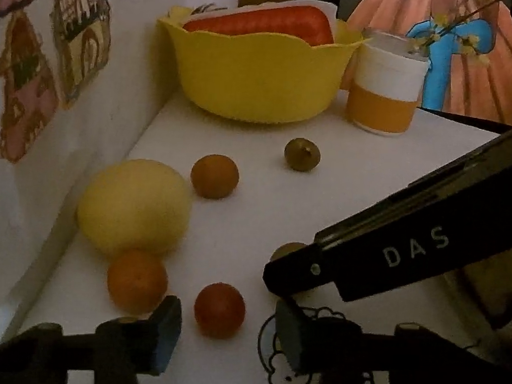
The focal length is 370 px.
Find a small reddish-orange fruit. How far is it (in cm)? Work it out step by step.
Position in the image: (219, 310)
Endpoints: (219, 282), (219, 340)
Apparent size = 340 − 282 = 58 px
Physical size ≈ 2.7 cm
Depth = focal length × physical size ÷ apparent size = 370 × 2.7 ÷ 58 = 17.2 cm
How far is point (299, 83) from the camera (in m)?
0.305
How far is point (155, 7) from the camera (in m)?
0.317
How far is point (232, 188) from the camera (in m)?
0.260
